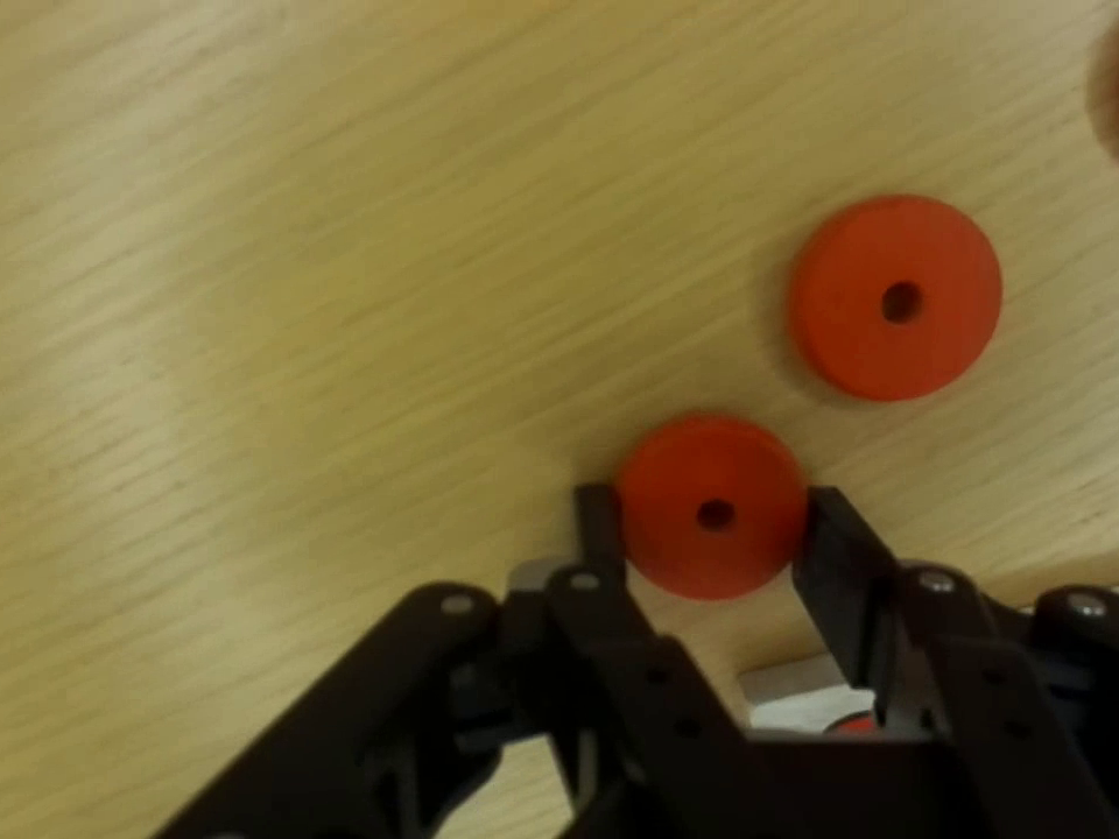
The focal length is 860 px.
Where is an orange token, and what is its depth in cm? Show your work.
Position in the image: (895, 289)
Opposite edges: (789, 298), (1000, 298)
Size in pixels = 1000 - 789 = 211 px
Physical size: about 3.7 cm
Distance from the camera = focal length * physical size / size in pixels = 860 * 3.7 / 211 = 15.1 cm
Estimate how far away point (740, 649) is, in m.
0.18
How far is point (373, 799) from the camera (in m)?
0.09
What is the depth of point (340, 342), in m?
0.16
